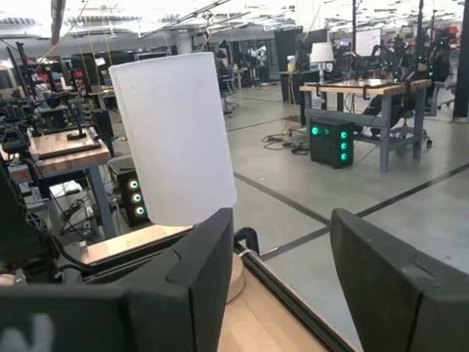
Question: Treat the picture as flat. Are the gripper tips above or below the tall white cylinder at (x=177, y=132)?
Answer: Below

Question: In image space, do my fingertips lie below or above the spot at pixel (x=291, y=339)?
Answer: Above

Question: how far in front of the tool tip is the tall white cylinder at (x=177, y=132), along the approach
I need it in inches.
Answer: 14.5 inches

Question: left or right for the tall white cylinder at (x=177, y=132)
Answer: Left

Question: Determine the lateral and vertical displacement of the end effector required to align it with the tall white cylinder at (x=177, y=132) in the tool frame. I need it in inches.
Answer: 4.7 inches left; 2.0 inches down

